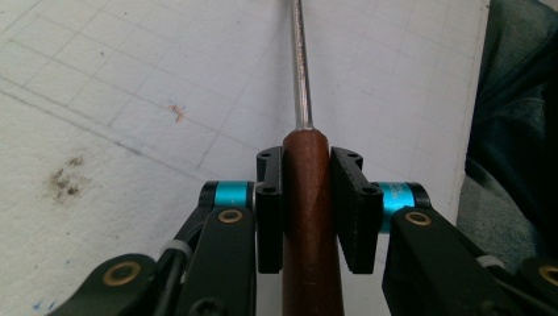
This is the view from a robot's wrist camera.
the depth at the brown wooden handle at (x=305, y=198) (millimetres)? 88 millimetres
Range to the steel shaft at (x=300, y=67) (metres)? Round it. 0.13 metres
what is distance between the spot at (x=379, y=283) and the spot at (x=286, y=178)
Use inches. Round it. 3 inches
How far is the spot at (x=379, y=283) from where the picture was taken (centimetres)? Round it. 12 centimetres
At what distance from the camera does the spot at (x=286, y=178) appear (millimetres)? 94 millimetres
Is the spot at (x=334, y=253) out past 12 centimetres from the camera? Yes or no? no
